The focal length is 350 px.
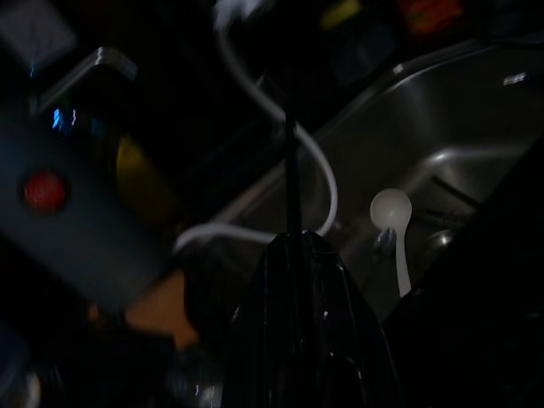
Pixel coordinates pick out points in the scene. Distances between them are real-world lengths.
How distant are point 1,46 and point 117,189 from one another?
0.255 meters

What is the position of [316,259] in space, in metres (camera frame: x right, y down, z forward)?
(0.011, 0.014, 0.088)

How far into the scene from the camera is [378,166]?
67.0cm

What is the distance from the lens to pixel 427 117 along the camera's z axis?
66.2 centimetres

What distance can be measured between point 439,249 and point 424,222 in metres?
0.072

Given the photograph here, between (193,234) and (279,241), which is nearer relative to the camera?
(279,241)

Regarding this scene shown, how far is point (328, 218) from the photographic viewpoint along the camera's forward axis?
0.600m

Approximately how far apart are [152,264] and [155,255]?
0.045 feet

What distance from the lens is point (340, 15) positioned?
0.669 m

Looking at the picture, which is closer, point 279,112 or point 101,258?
point 101,258

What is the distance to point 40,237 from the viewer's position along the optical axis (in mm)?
372

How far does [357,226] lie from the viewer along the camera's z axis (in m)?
0.651

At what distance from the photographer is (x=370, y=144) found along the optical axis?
658 millimetres

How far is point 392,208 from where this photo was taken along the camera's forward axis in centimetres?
63.0

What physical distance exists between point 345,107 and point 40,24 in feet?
1.671

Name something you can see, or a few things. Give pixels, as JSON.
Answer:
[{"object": "stick", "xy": [288, 166]}]

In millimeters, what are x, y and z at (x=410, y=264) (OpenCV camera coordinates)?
(221, 98, 561)

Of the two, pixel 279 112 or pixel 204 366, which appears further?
pixel 279 112
